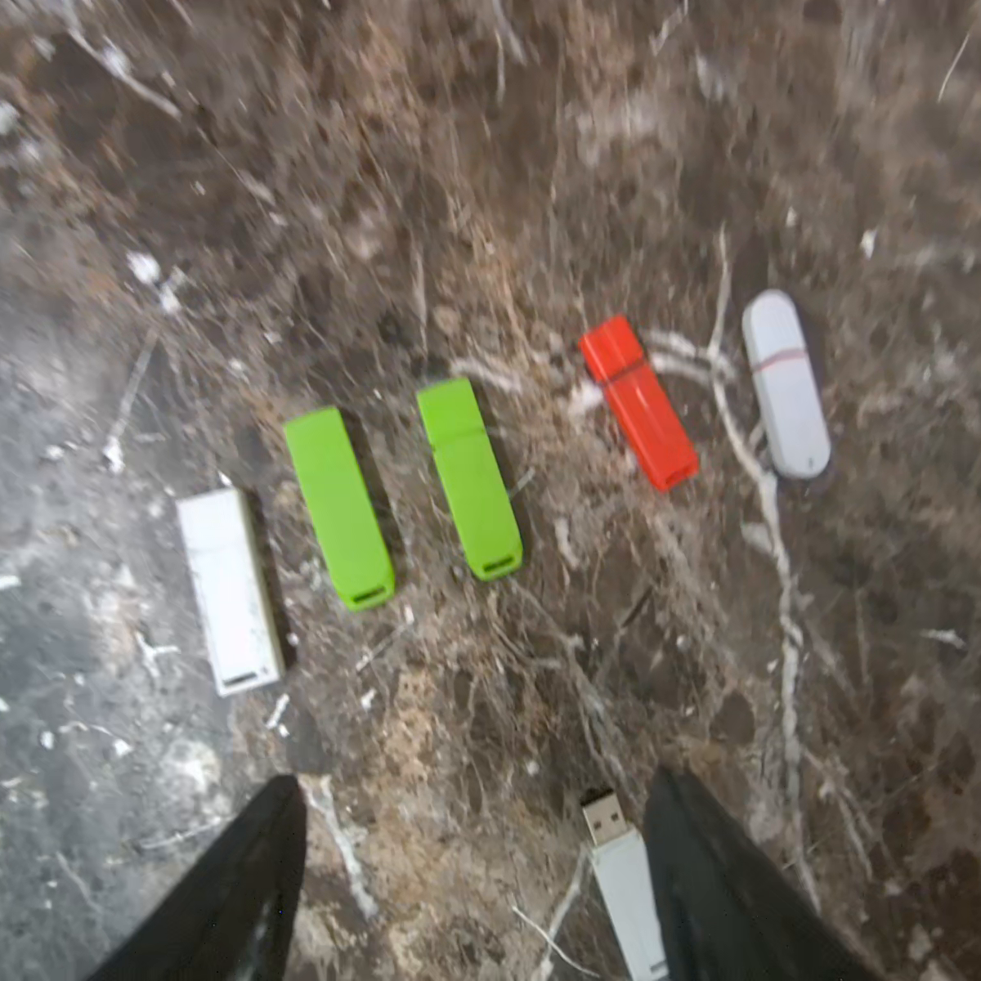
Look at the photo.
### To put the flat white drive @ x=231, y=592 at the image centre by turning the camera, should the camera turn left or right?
Left

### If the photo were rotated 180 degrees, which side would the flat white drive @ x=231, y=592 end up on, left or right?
Right

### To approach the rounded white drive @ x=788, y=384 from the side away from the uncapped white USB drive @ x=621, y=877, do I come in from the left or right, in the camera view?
Right

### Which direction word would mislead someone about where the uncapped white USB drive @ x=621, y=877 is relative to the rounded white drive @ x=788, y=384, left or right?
Right

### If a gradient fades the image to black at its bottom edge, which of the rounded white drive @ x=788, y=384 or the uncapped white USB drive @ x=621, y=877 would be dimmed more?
The uncapped white USB drive

